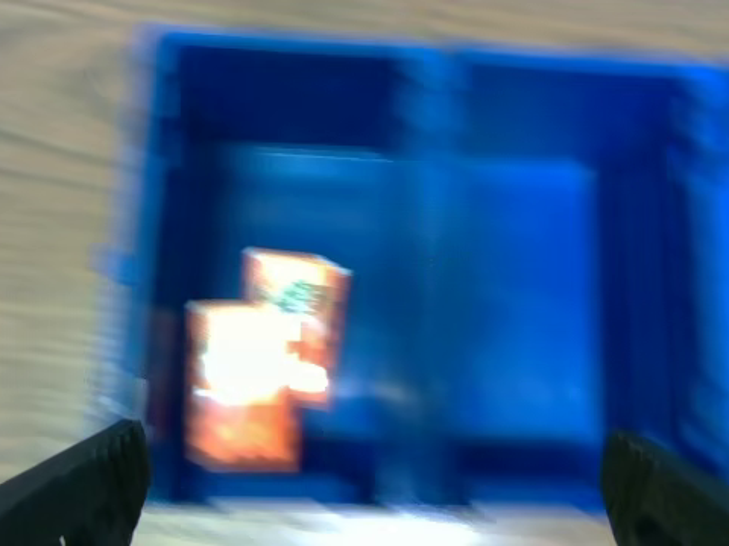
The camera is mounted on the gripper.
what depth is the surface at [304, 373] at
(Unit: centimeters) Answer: Roughly 21.0 centimeters.
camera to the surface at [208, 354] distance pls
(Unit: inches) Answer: Roughly 7.7 inches.
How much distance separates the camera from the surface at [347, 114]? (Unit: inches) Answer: Roughly 8.1 inches.
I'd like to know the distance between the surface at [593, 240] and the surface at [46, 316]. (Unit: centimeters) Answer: Roughly 26.3 centimeters.
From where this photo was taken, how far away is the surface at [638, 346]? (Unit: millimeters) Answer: Roughly 197 millimeters.
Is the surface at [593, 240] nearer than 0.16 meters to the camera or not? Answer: Nope.
